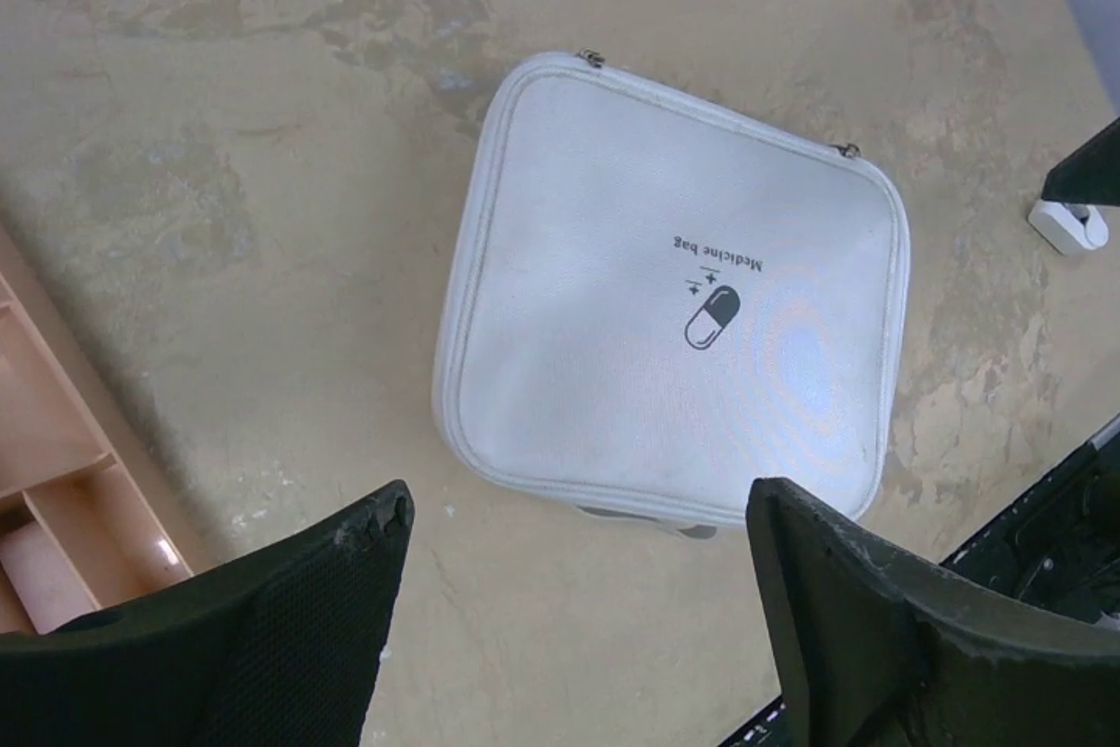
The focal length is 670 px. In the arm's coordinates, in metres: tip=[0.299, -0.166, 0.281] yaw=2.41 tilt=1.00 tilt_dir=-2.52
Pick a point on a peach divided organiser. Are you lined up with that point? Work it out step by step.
Peach divided organiser: pixel (75, 536)
Spot straight below the gripper: (491, 482)
Error right in the image ≈ -0.177 m
Error up in the image ≈ -0.024 m
Image right, in the arm's axes = (cos(yaw), sin(yaw)) = (cos(2.41), sin(2.41)) = (-0.744, 0.668)
Image up, in the arm's axes = (-sin(yaw), cos(yaw)) = (-0.668, -0.744)
Move = error right · image right + error up · image up = -0.177 · (-0.744, 0.668) + (-0.024) · (-0.668, -0.744) = (0.148, -0.100) m
Target = tip + move = (0.299, -0.166) + (0.148, -0.100) = (0.447, -0.266) m
Length of the move = √(0.148² + (-0.100)²) = 0.179 m
Lined up (within 0.02 m)? 0.179 ≥ 0.02, so no
